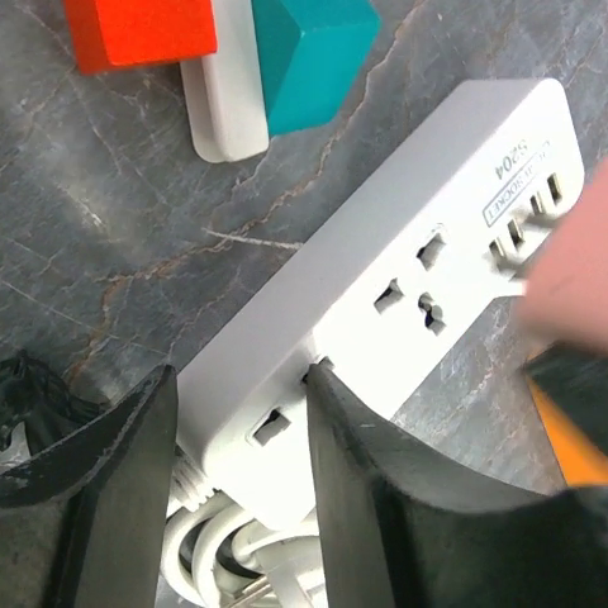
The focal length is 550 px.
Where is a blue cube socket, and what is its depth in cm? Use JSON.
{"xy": [314, 32], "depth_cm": 12.8}
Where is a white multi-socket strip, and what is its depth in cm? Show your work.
Position in the image: (418, 252)
Edges: (207, 481), (568, 105)
Span in the image = sqrt((568 - 207)^2 + (481 - 105)^2) = 521 px
Actual span: about 15.6 cm
Distance = focal length * actual span / span in the image = 550 * 15.6 / 521 = 16.5 cm
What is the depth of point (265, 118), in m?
0.15
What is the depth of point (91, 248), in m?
0.14
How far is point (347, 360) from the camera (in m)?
0.15
